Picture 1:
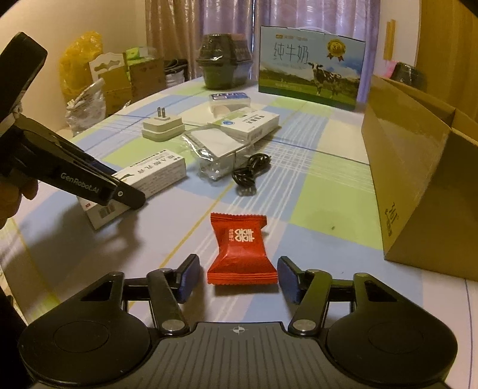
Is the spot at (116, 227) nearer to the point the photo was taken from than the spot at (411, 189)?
no

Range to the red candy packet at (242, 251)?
approx. 139 mm

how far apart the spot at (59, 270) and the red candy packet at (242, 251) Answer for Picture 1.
approx. 176 mm

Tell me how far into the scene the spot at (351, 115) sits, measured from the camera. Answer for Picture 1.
approx. 481 mm

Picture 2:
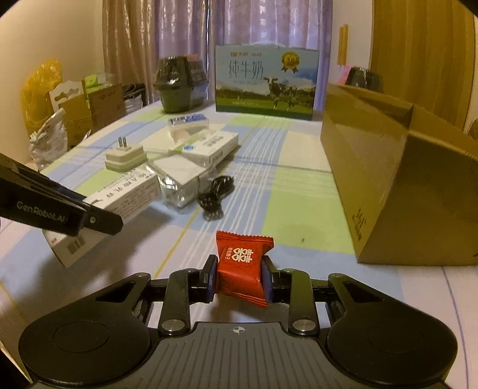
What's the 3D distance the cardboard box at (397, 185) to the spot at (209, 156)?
approx. 236 mm

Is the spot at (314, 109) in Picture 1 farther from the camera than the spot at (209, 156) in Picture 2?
yes

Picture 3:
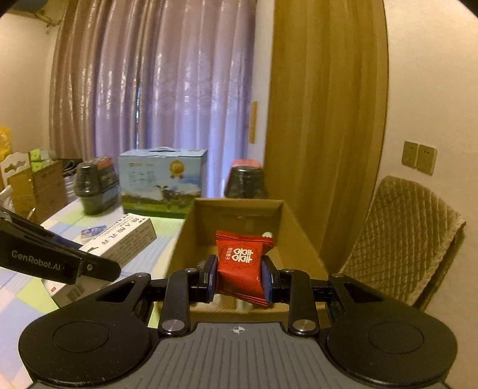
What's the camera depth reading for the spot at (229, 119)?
approx. 1488 mm

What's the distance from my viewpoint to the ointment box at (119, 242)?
approx. 183 mm

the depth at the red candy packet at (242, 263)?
approx. 133 mm

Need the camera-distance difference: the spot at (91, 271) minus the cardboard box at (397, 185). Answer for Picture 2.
approx. 39 mm

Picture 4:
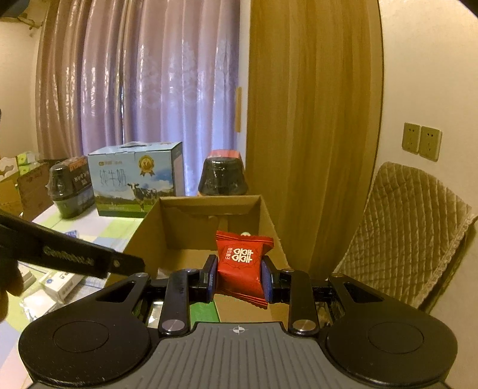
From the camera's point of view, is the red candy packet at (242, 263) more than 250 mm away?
no

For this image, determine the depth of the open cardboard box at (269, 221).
approx. 363 mm

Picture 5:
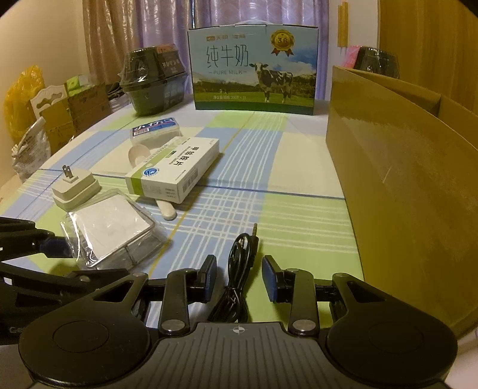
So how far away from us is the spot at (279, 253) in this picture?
approx. 183 mm

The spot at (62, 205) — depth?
approx. 230 mm

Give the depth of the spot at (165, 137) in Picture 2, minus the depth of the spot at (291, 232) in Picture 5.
251 mm

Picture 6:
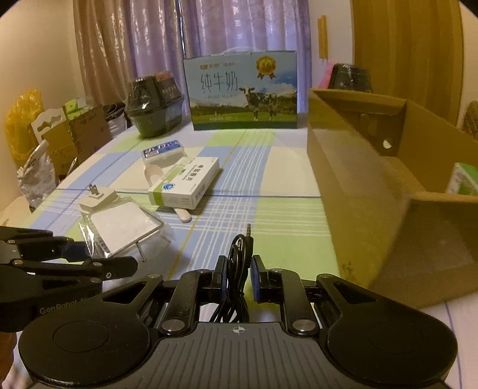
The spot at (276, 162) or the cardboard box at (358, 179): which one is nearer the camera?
the cardboard box at (358, 179)

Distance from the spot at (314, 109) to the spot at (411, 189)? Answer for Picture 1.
approx. 408 mm

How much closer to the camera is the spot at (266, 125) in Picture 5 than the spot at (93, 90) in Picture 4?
871 mm

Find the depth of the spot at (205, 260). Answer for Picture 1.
approx. 177 mm

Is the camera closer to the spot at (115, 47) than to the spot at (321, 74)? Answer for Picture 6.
no

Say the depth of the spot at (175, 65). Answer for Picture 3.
approx. 1371 mm

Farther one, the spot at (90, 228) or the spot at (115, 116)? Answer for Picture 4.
the spot at (115, 116)

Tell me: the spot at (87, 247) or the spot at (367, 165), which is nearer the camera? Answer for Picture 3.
the spot at (87, 247)

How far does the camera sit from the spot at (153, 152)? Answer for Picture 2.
approx. 393 mm

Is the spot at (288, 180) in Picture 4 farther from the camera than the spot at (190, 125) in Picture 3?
no

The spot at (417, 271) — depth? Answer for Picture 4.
approx. 428 mm

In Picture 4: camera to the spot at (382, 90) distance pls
approx. 629 mm

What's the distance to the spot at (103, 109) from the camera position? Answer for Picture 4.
approx. 1345 mm

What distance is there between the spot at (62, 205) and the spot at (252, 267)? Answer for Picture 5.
approx. 257 mm

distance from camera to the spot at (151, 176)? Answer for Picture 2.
approx. 213 mm

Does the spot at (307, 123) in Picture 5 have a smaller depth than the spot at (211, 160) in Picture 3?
yes

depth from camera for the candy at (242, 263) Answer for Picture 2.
approx. 132 mm

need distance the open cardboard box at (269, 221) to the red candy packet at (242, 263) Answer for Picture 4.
approx. 236 mm

